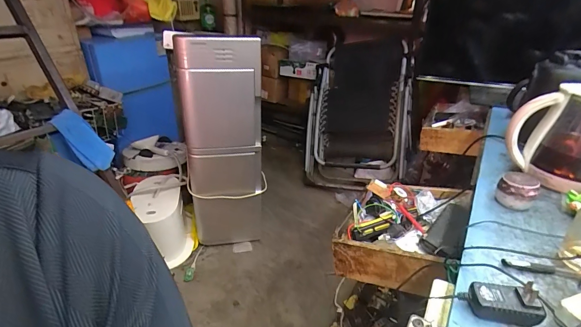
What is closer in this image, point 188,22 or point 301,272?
point 301,272

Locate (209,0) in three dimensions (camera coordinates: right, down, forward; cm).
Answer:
(-47.8, -95.3, 187.8)

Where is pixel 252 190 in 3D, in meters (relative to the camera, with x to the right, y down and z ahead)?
(-0.182, 0.128, 1.529)

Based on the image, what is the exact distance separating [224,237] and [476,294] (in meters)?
1.502

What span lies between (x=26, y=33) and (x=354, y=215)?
1.141m

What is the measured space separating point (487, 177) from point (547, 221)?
0.155 meters

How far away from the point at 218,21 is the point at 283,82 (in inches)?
27.54

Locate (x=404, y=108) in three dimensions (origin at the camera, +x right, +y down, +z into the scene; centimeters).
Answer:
(68.1, -32.8, 190.6)

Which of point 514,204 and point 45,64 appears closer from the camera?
point 514,204

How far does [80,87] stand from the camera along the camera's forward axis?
1526 mm

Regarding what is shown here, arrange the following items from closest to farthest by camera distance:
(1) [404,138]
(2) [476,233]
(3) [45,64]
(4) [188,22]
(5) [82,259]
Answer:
(5) [82,259] → (2) [476,233] → (3) [45,64] → (1) [404,138] → (4) [188,22]

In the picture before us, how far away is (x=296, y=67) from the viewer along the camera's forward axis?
7.296 feet

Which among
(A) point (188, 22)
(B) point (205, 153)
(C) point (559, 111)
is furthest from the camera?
(A) point (188, 22)

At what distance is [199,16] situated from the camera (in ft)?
6.762

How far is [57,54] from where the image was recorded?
4.758ft

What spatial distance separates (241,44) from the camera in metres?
1.046

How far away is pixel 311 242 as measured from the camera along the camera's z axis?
170.0 centimetres

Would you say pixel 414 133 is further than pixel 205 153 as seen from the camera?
Yes

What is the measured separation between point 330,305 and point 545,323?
1.056 meters

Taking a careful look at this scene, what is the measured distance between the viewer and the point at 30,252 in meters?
0.122

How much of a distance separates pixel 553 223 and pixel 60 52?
1843 mm

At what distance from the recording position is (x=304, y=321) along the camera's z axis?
130.3cm

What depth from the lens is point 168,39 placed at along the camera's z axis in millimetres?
1066
